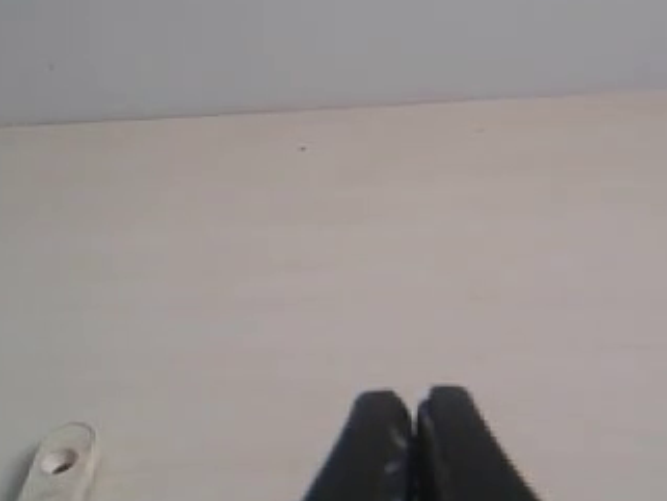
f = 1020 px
Operator: Depth of the spot at pixel column 532, row 468 from the viewer?
A. 0.181 m
B. 0.398 m
C. 0.082 m
Robot: B
Operator: Depth of the spot at pixel column 140, row 84 from the viewer?
A. 2.259 m
B. 1.273 m
C. 0.717 m
D. 0.404 m
Robot: C
Operator: Depth of the spot at pixel column 235, row 9 from the viewer?
A. 0.672 m
B. 0.189 m
C. 0.288 m
D. 0.440 m
Robot: A
Operator: Depth of the spot at pixel column 7, row 196 from the viewer?
A. 0.420 m
B. 0.651 m
Robot: B
Operator: Depth of the spot at pixel column 528, row 381 from the viewer?
A. 0.441 m
B. 0.217 m
C. 0.107 m
D. 0.896 m
Robot: A
Operator: Depth of the spot at pixel column 258, row 470 from the viewer?
A. 0.418 m
B. 0.215 m
C. 0.813 m
D. 0.111 m
Robot: A
Operator: Camera-to-spot at pixel column 576, row 312 range?
A. 0.476 m
B. 0.995 m
C. 0.688 m
Robot: A
